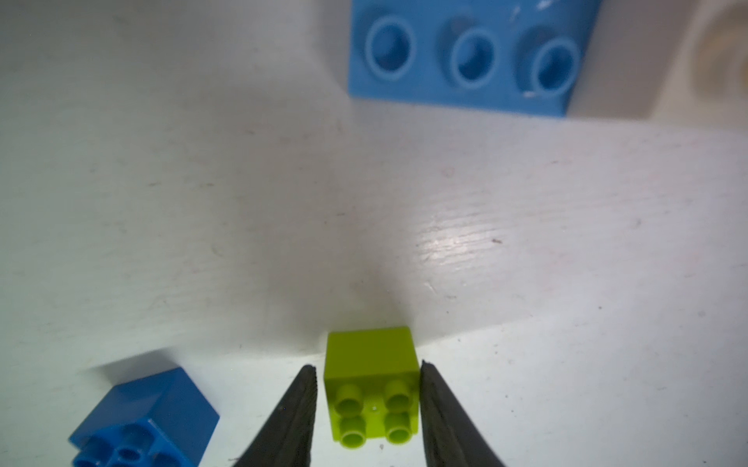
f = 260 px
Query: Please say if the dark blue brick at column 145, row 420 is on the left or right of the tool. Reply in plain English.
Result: Aligning the TCP with the dark blue brick at column 145, row 420 requires a shift to the left.
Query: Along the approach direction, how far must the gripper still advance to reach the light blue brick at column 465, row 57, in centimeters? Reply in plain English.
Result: For the fingertips to be even with the light blue brick at column 465, row 57, the arm must advance 1.2 centimeters.
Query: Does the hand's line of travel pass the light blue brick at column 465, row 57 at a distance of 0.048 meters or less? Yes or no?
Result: No.
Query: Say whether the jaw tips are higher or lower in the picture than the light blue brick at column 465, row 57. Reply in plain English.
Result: In the picture, the jaw tips appear lower than the light blue brick at column 465, row 57.
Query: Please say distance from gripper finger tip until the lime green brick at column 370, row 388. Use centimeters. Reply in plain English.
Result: The lime green brick at column 370, row 388 is located 0.9 centimeters from the end effector's fingertips.
